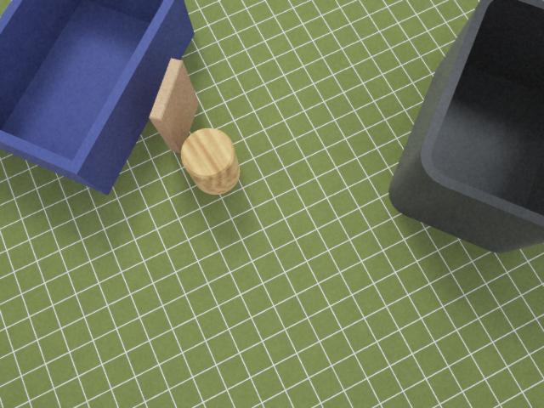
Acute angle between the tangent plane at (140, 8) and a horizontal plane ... 90 deg
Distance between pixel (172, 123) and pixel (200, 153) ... 0.028 m
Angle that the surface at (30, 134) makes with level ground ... 0 deg
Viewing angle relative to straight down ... 14 deg
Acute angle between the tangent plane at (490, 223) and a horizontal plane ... 90 deg
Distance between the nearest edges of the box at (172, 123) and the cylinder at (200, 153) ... 0.012 m
